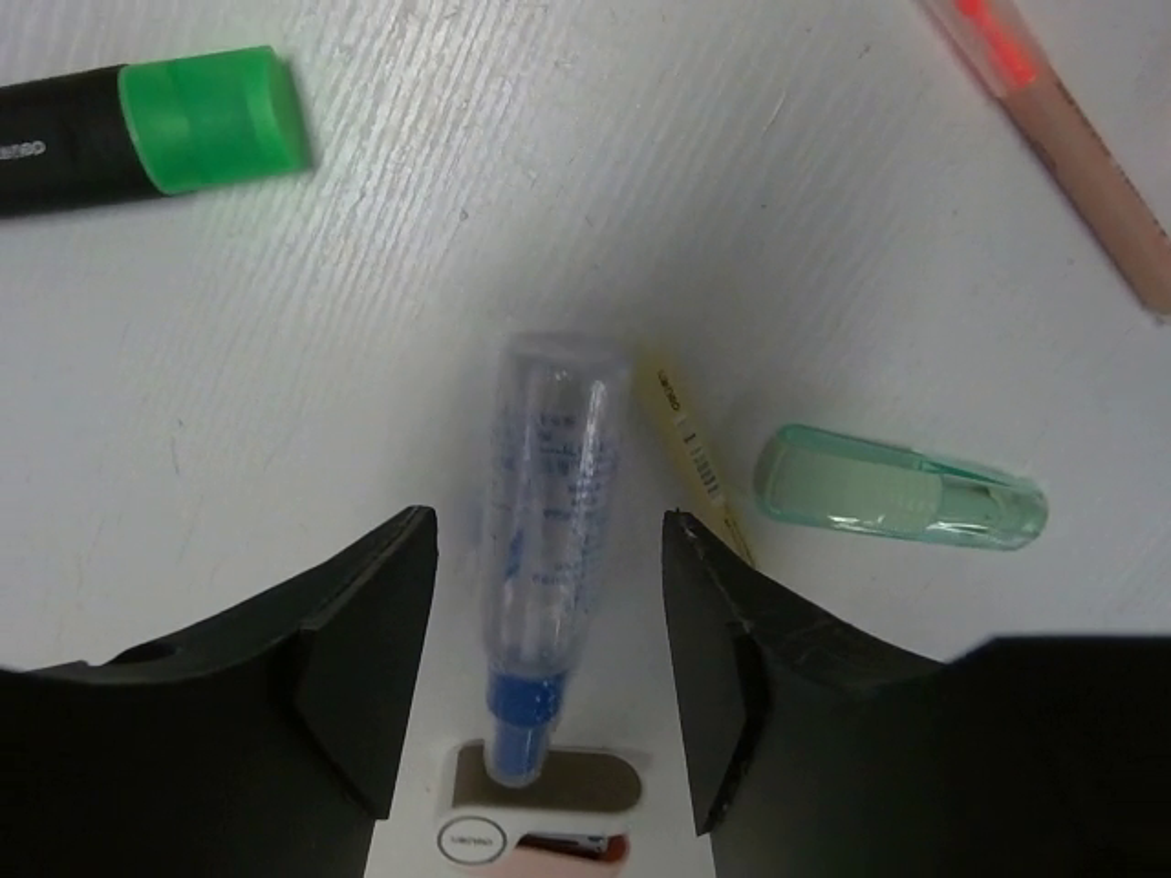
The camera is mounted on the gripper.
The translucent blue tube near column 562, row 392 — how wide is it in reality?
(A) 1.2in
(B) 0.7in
(A)
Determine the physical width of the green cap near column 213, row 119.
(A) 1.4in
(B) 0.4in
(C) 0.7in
(A)
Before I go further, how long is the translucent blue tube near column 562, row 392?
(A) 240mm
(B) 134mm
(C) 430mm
(B)
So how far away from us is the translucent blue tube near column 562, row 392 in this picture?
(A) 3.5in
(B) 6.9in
(B)
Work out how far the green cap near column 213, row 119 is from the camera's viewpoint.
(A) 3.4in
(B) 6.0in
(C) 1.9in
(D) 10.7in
(B)
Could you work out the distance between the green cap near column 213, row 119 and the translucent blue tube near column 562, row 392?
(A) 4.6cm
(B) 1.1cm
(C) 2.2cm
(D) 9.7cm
(D)
